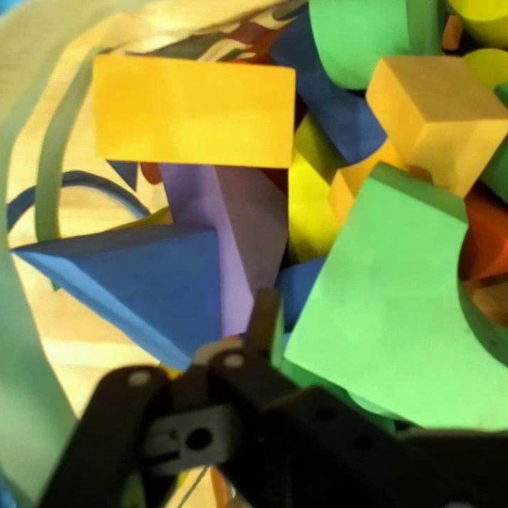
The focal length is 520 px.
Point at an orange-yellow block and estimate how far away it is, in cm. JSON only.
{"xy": [187, 111], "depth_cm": 19.4}
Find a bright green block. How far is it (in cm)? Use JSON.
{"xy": [366, 30], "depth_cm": 20.7}
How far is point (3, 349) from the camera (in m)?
0.187
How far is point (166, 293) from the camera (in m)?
0.221
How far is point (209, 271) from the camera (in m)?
0.237
